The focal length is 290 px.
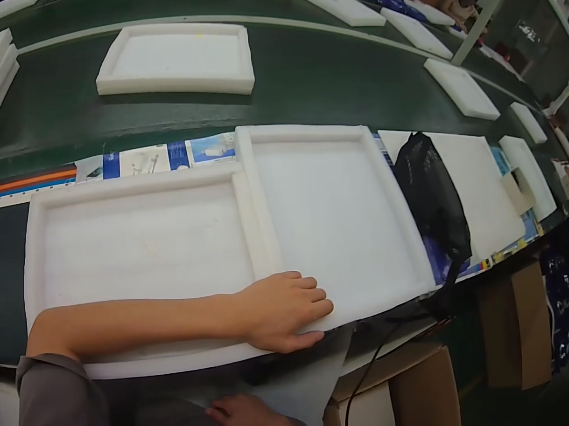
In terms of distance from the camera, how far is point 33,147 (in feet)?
1.312

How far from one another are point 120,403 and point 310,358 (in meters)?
0.441

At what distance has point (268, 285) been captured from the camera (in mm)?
339

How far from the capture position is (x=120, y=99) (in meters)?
0.520

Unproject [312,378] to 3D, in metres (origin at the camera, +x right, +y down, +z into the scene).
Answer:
(0.080, 0.385, 0.589)

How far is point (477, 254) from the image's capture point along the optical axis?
22.19 inches

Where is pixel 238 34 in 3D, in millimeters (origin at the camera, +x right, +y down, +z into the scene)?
(-109, -513, 695)

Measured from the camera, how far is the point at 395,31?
3.715ft

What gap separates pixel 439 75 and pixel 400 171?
76.3 centimetres

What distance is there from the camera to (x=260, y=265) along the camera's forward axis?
38.7cm

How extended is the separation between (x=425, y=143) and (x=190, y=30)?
0.703 meters

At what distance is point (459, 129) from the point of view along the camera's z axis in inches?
32.93

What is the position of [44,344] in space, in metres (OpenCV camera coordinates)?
(-0.249, 0.143, 0.199)

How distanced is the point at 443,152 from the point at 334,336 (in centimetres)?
50.1

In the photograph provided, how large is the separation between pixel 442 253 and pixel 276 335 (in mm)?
415

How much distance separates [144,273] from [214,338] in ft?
0.453

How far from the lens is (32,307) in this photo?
259mm

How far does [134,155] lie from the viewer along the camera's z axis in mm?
449
